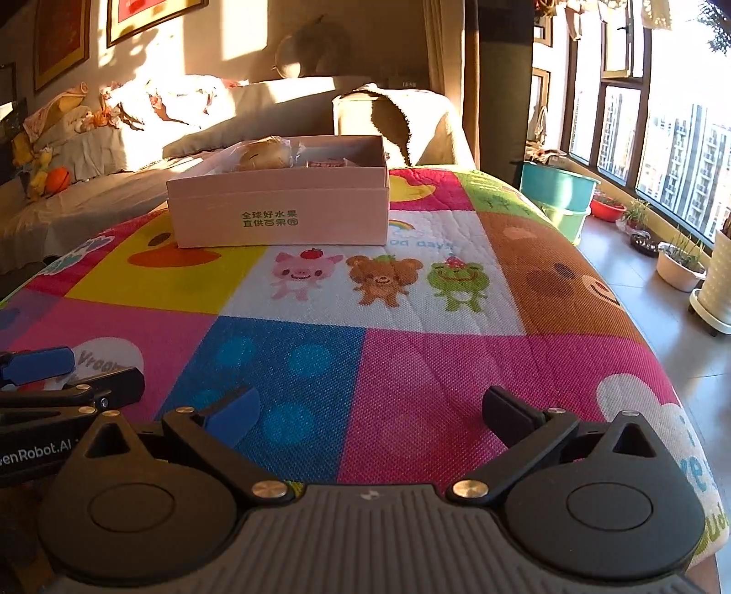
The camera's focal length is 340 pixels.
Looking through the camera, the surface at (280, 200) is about 0.262 m away.
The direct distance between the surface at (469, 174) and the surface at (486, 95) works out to 0.764 m.
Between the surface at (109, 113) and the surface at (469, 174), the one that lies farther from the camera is the surface at (109, 113).
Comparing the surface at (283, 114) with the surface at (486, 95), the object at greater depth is the surface at (283, 114).
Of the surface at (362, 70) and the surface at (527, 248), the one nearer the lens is the surface at (527, 248).
